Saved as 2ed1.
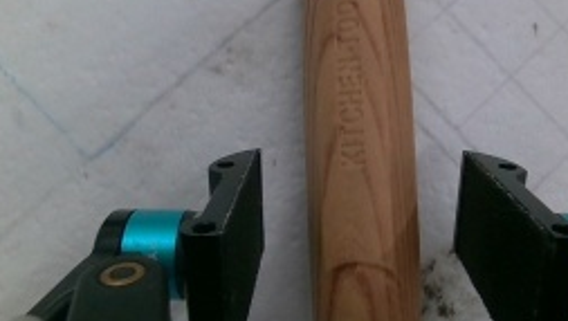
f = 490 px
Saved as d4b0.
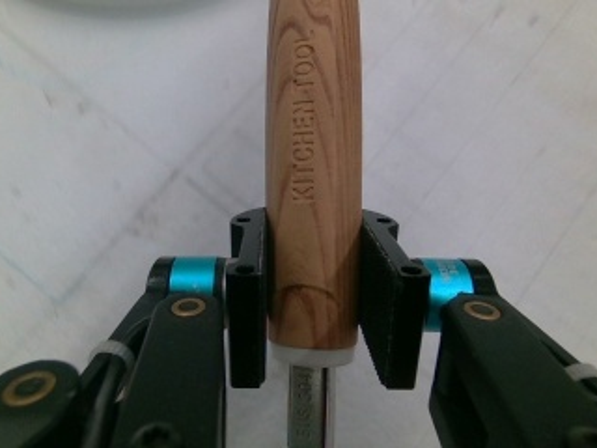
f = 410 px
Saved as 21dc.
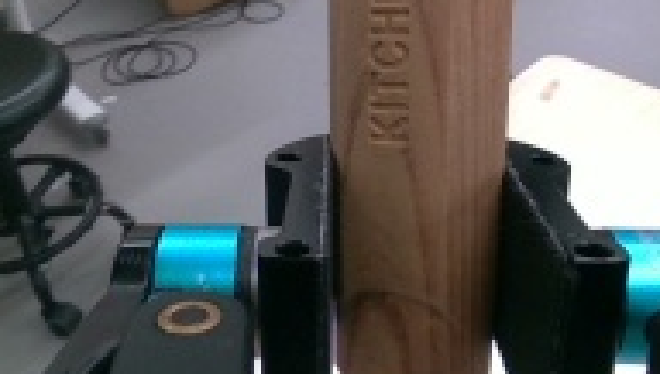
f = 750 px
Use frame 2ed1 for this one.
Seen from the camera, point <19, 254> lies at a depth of 0.110 m.
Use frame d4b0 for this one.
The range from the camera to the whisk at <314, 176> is 0.083 m.
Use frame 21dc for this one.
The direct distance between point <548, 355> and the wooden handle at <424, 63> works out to 0.034 m.
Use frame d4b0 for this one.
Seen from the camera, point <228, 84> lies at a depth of 0.155 m.
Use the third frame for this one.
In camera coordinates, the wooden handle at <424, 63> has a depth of 0.084 m.
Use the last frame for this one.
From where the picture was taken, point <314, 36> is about 2.284 m away.
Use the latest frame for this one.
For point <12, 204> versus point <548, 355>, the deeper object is point <12, 204>.
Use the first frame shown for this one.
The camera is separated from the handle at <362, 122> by 0.096 m.
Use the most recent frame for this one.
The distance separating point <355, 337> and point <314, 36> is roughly 2.244 m.
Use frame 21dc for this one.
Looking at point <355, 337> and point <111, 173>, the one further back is point <111, 173>.
